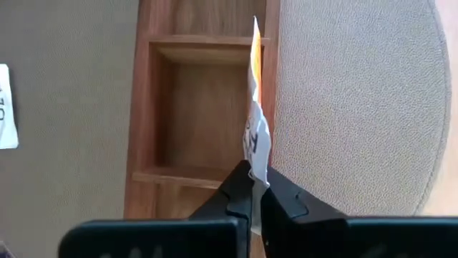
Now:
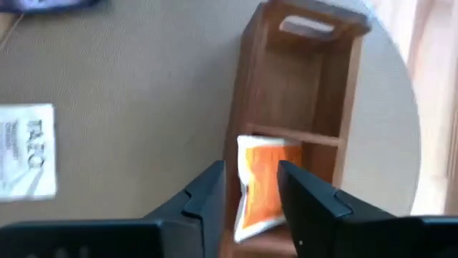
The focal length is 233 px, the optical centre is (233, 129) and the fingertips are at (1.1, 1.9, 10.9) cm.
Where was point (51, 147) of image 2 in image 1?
[10, 102]
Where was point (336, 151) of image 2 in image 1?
[263, 52]
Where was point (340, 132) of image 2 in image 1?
[266, 27]
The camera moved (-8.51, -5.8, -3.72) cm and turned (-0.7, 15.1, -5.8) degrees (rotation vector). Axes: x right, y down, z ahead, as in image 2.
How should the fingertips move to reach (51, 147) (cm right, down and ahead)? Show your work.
In image 1: (10, 102)
Lens distortion: small
Corrected for the turn = (10, 102) rotated by (0.7, -15.1, 5.8) degrees = (-147, 53)
Disparity in x = -147 - 51 = -198 px
Pixels from centre = -147 - 233 = -380 px
Depth = (focal length × move right - pixels from centre × move ahead) / disparity = (233 × (-8.51) - (-380) × (-3.72)) / (-198) = (-1982.83 - 1413.6) / (-198) = -3396.43 / (-198) = 17.2 cm
Right of the camera ≈ -13.7 cm
Down from the camera ≈ 1.3 cm
Offset = (right, down, depth) - fingertips = (-13.7, 1.3, 17.2) - (1.1, 1.9, 10.9) = (-14.8, -0.6, 6.3) cm
Is that point where the fingertips would close? no
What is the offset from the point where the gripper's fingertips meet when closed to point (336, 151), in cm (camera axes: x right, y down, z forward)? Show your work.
In image 1: (263, 52)
Lens distortion: small
Corrected for the turn = (263, 52) rotated by (0.7, -15.1, 5.8) degrees = (209, 49)
Disparity in x = 209 - 336 = -127 px
Pixels from centre = 209 - 233 = -24 px
Depth = (focal length × move right - pixels from centre × move ahead) / disparity = (233 × (-8.51) - (-24) × (-3.72)) / (-127) = (-1982.83 - 89.28) / (-127) = -2072.11 / (-127) = 16.3 cm
Right of the camera = (x - centre x) × depth / focal length = (336 - 233) × 16.3 / 233 = 7.2 cm
Down from the camera = (y - centre y) × depth / focal length = (151 - 129) × 16.3 / 233 = 1.5 cm
Offset = (right, down, depth) - fingertips = (7.2, 1.5, 16.3) - (1.1, 1.9, 10.9) = (6.1, -0.4, 5.4) cm
Is that point where the fingertips would close? no
